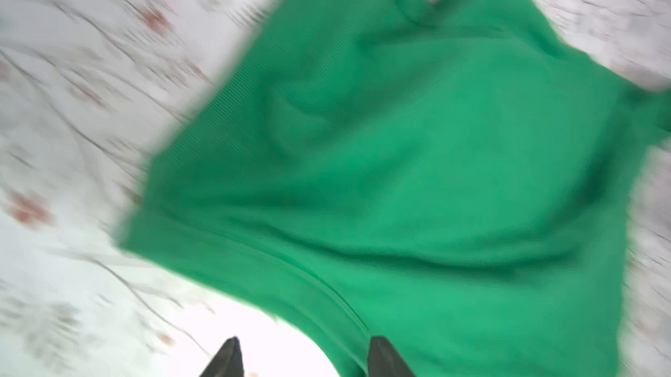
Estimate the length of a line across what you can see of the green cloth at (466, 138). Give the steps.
Physical size ≈ 32.4 cm
Endpoints: (332, 362), (542, 14)
Size in pixels = sqrt((542 - 332)^2 + (362 - 14)^2) = 406 px
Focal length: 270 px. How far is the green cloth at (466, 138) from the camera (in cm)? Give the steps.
Distance from the camera = focal length * physical size / size in pixels = 270 * 32.4 / 406 = 21.5 cm
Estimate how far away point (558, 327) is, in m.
0.260
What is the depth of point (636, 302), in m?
0.297
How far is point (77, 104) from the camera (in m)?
0.156
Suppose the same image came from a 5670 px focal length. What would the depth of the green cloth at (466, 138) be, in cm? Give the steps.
Distance from the camera = focal length * physical size / size in pixels = 5670 * 32.4 / 406 = 452.5 cm
